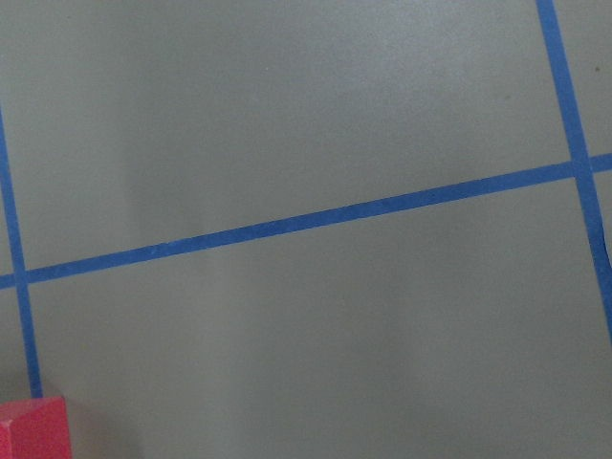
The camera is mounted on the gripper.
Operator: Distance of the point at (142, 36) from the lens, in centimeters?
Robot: 32.1 cm
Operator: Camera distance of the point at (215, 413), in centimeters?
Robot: 30.3 cm
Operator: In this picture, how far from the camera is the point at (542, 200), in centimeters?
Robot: 27.3 cm
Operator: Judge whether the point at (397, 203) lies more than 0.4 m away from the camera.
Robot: no
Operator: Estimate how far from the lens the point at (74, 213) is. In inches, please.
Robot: 12.8 in
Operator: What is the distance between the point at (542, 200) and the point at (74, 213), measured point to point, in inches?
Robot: 12.7 in
